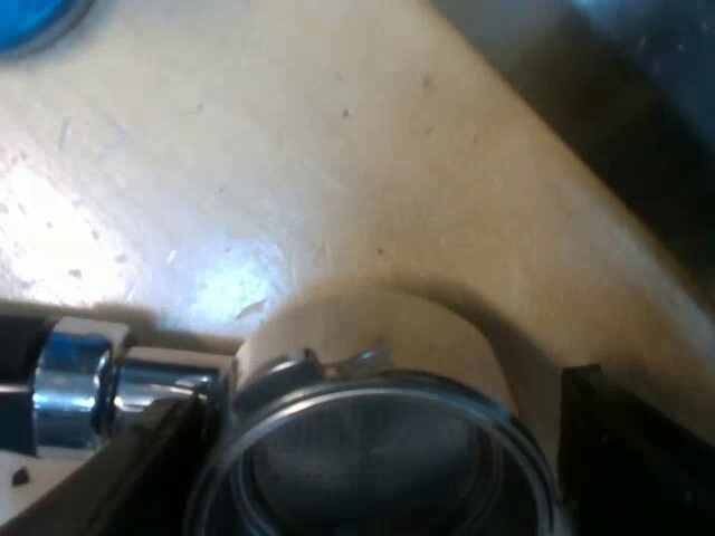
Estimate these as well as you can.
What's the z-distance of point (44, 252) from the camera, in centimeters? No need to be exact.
14 centimetres

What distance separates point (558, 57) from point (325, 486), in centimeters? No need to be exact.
8 centimetres

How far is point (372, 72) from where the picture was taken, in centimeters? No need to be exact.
14 centimetres

